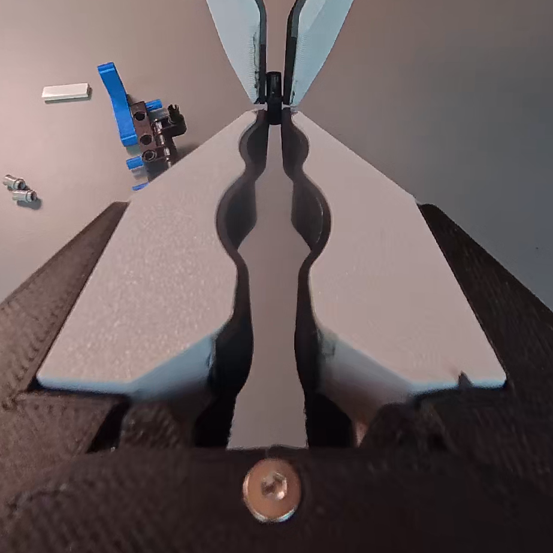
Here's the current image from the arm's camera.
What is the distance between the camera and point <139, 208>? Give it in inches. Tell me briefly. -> 3.7 in from the camera.
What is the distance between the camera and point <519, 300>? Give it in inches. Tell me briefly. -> 3.1 in from the camera.
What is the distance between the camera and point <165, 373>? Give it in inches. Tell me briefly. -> 2.8 in from the camera.
